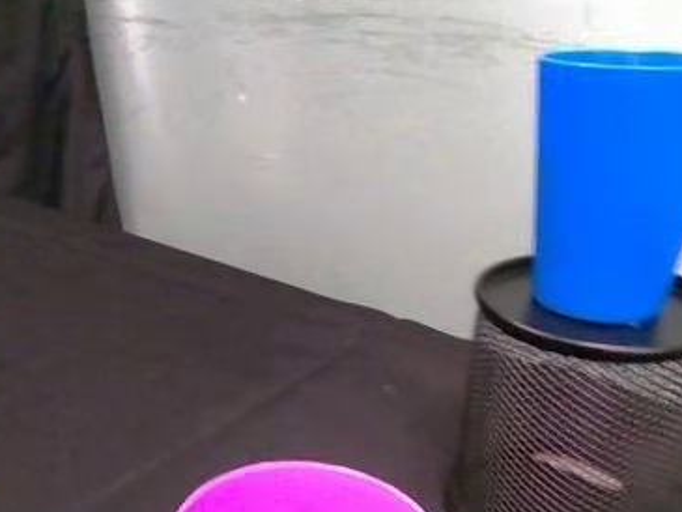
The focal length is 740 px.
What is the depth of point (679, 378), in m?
0.230
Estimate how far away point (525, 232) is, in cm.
71.3
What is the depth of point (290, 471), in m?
0.163
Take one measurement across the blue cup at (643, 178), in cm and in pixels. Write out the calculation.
Physical size ≈ 9.2 cm
Edge pixels: (641, 321), (646, 52)
Size in pixels = √((646 − 641)² + (321 − 52)²) = 269 px
